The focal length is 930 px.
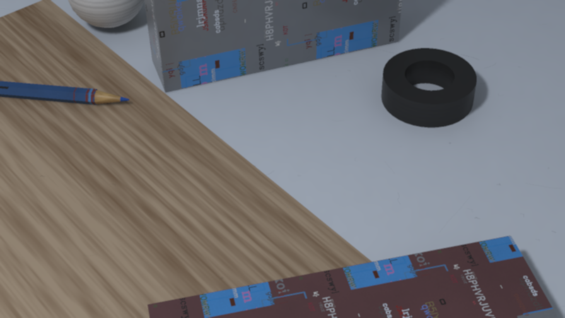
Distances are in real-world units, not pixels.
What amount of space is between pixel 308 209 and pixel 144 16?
9.22 inches

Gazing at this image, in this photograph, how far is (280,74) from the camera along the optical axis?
63.5cm

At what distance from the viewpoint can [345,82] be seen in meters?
0.628

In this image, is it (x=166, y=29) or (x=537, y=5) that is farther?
(x=537, y=5)

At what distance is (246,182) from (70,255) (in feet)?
0.364

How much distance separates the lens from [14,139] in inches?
23.06

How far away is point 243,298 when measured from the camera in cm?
46.4

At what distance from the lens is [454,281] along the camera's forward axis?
1.543 feet

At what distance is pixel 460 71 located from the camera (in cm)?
60.4

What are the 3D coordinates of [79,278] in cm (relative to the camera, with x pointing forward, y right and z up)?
(50.0, -10.9, -6.4)

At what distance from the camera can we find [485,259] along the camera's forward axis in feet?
1.579

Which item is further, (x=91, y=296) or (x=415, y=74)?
(x=415, y=74)

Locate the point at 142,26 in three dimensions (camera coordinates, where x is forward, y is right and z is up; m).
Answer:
(0.680, -0.102, 0.097)

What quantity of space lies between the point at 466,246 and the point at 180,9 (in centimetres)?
23.3

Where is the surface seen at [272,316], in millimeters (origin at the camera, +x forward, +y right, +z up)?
(456, -5, -77)

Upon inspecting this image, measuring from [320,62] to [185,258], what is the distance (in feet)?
0.649

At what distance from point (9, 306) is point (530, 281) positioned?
269 millimetres

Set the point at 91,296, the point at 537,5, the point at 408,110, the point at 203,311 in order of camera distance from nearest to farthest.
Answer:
the point at 203,311 < the point at 91,296 < the point at 408,110 < the point at 537,5

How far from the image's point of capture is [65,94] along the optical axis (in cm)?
60.6

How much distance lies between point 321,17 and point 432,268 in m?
0.217

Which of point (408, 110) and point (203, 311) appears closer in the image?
point (203, 311)

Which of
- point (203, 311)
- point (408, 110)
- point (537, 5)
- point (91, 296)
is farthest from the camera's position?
point (537, 5)

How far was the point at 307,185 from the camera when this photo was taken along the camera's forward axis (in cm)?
55.4
